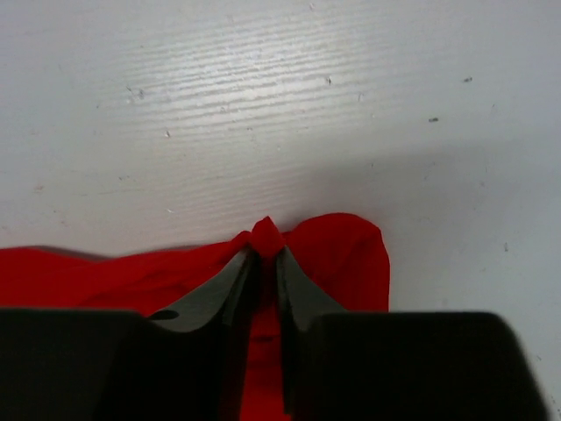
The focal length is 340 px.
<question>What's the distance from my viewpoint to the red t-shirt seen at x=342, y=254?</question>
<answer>Maybe 6.6 in.</answer>
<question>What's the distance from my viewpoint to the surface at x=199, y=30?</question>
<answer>Maybe 6.2 in.</answer>
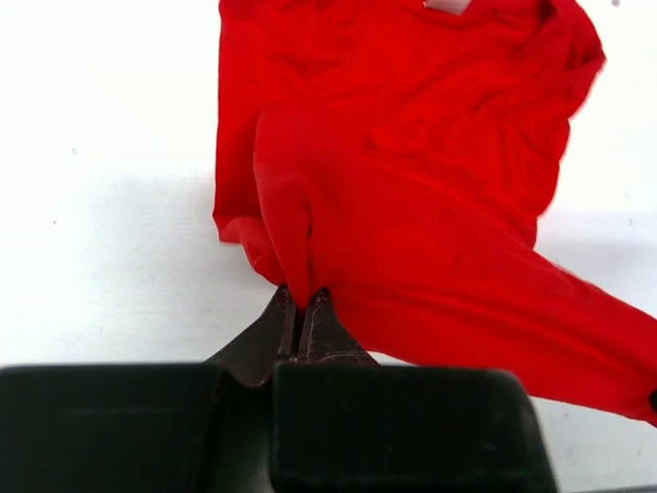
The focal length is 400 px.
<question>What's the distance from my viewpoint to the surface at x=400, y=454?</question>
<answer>Maybe 1.2 in.</answer>
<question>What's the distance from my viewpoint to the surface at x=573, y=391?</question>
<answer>Maybe 7.4 in.</answer>
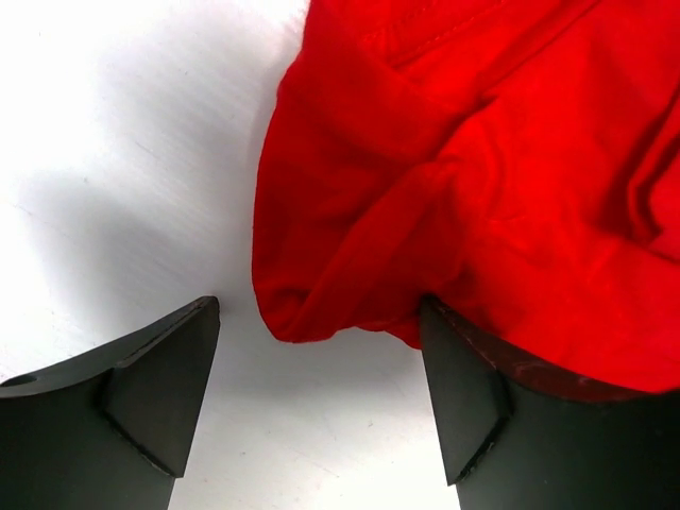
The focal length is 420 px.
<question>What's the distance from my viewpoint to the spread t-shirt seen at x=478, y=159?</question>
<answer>Maybe 4.9 in.</answer>
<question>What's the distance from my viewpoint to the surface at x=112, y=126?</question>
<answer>Maybe 4.9 in.</answer>
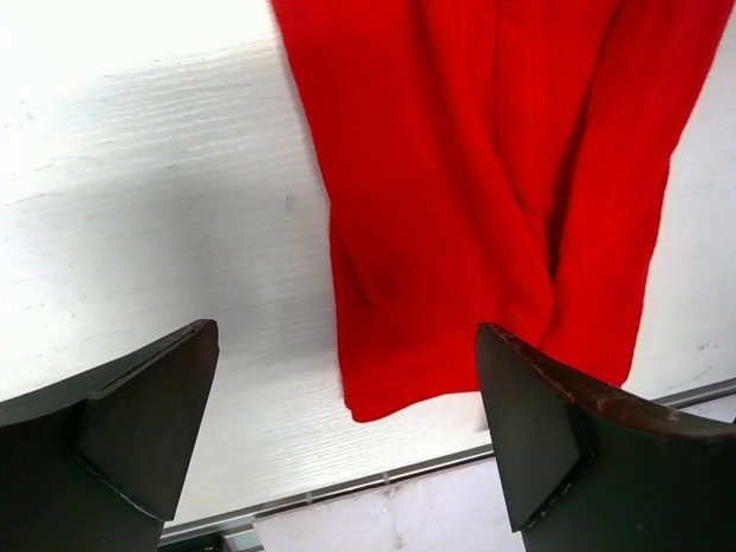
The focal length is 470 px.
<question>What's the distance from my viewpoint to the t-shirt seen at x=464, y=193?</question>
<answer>Maybe 8.2 in.</answer>
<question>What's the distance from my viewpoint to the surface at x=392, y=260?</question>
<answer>Maybe 8.7 in.</answer>
